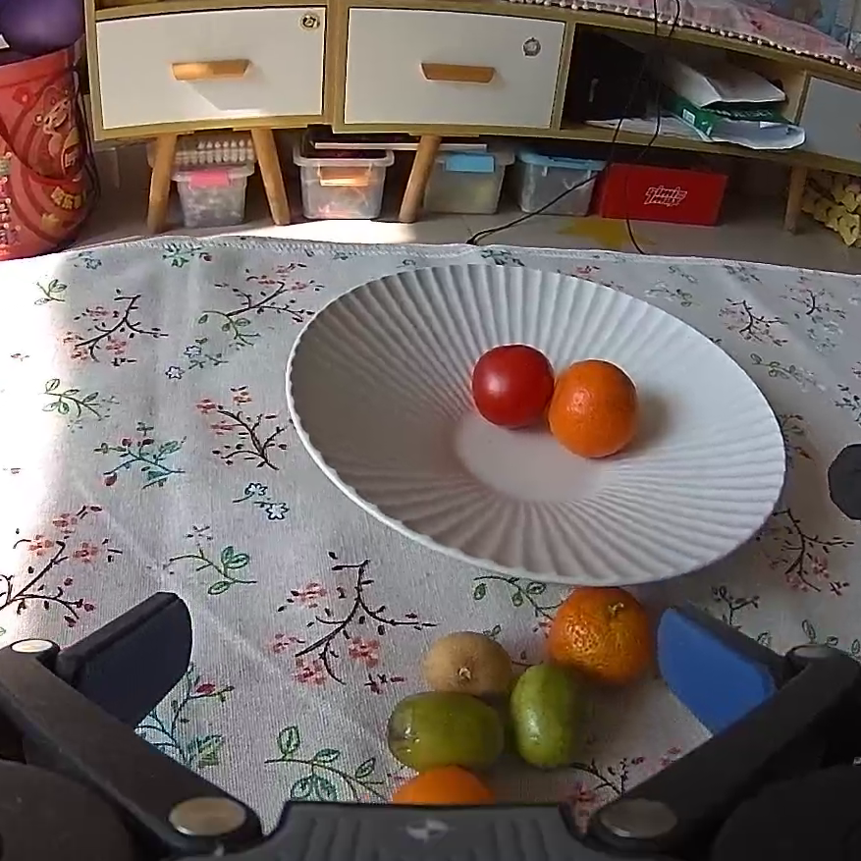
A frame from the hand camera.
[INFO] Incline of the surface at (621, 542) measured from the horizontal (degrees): 28°
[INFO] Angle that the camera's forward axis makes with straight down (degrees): 51°
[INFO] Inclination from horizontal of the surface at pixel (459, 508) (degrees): 28°
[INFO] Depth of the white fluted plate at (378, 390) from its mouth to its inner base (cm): 3.6 centimetres
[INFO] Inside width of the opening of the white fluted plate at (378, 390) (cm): 19.6 centimetres
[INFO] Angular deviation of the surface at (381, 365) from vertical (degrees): 62°
